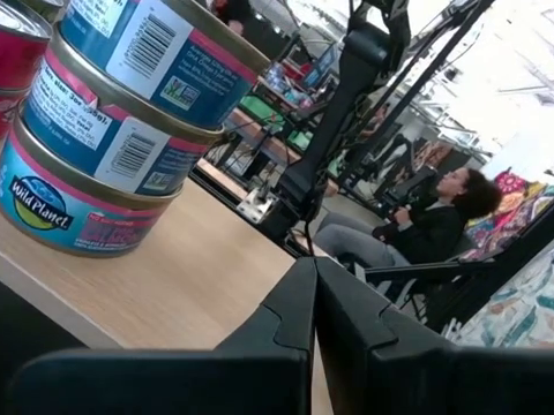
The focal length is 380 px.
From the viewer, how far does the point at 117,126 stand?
0.155 m

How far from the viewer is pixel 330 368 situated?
8.3 cm

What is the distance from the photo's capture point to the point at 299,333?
0.063 meters

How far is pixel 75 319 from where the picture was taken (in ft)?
0.539

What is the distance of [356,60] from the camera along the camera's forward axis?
533 mm

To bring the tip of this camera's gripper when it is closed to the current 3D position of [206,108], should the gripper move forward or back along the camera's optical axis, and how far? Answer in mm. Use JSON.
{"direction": "forward", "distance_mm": 55}

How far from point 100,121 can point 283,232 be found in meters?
0.569

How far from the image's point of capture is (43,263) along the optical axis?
0.573 ft

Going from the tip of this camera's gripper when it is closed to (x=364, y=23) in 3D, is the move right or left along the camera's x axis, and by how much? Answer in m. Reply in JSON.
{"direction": "right", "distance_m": 0.109}

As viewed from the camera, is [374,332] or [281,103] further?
[281,103]

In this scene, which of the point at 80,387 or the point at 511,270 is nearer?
the point at 80,387

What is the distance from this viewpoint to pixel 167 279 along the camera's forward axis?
0.715 feet

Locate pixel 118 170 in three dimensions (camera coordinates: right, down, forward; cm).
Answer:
(-7.0, -1.7, 16.6)

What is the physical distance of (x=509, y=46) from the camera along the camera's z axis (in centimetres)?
388.7

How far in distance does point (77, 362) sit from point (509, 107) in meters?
4.797

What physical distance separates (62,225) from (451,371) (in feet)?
0.606

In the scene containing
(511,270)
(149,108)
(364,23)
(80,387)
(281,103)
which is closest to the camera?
(80,387)

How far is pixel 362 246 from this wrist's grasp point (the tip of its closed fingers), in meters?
1.768

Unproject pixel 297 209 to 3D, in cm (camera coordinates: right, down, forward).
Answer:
(3.7, 0.3, 68.2)

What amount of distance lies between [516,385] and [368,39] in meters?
0.545

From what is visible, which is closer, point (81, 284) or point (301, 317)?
point (301, 317)

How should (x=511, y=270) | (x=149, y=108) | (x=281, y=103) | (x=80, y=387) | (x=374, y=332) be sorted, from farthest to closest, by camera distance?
(x=281, y=103)
(x=511, y=270)
(x=149, y=108)
(x=374, y=332)
(x=80, y=387)

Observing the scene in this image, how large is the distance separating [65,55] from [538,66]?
483.6 cm

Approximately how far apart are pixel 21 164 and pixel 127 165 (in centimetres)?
4.9

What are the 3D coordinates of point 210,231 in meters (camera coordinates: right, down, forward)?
(-0.052, 0.018, 0.293)

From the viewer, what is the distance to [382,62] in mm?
514

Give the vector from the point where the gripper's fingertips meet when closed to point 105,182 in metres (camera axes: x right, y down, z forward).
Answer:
(-0.089, -0.031, 0.059)
